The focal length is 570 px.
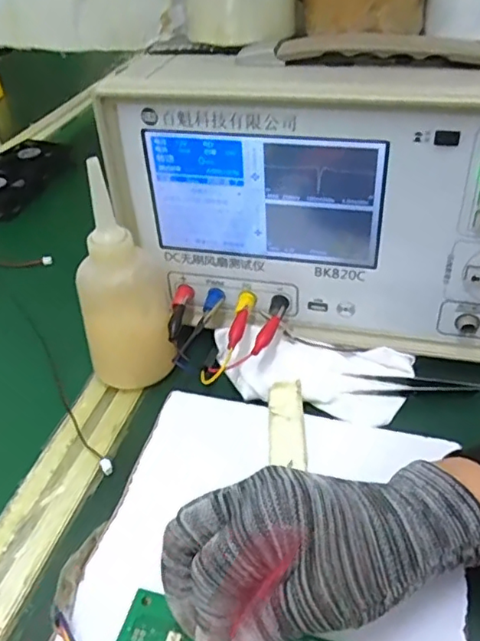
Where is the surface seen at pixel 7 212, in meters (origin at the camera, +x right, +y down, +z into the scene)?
(-0.259, -0.120, 0.641)

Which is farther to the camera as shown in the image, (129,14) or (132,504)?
(129,14)

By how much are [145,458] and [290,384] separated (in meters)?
0.108

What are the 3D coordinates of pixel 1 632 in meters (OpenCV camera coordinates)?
(-0.123, 0.161, 0.300)

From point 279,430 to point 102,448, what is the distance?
120mm

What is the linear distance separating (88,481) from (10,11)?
1.472ft

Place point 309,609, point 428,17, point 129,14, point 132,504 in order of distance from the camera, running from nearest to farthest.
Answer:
point 309,609
point 132,504
point 428,17
point 129,14

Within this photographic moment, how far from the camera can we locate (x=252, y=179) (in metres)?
0.375

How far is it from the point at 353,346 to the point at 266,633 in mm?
219

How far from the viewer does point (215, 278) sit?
0.430m

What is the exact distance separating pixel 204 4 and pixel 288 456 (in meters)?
0.305

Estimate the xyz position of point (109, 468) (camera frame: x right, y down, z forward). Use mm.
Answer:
(-83, 95, 370)

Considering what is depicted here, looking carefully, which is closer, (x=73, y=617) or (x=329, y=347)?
(x=73, y=617)

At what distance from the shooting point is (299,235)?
0.392 m

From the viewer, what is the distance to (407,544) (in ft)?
0.813

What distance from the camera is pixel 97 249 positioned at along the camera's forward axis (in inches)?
14.58

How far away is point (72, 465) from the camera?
379mm

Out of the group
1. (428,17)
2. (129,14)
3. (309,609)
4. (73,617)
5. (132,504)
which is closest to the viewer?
(309,609)

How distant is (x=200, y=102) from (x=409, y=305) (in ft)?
0.841

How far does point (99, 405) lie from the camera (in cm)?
41.6

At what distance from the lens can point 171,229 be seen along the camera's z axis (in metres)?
0.414

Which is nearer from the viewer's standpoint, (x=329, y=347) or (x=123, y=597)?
(x=123, y=597)

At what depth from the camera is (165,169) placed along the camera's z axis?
386 mm
